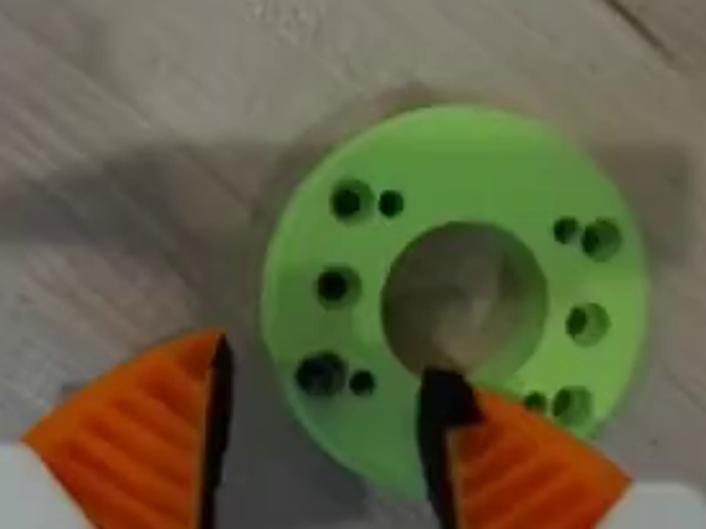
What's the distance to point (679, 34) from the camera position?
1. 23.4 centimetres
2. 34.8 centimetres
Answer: 1
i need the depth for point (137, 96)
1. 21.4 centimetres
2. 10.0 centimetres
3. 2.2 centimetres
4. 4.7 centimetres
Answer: 1
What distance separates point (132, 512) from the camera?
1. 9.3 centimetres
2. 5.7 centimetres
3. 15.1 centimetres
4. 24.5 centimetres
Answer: 3
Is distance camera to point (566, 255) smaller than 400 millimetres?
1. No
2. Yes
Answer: 2
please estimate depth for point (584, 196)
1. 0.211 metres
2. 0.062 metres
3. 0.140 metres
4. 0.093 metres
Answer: 1
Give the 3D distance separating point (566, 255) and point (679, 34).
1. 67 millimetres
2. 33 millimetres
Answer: 1
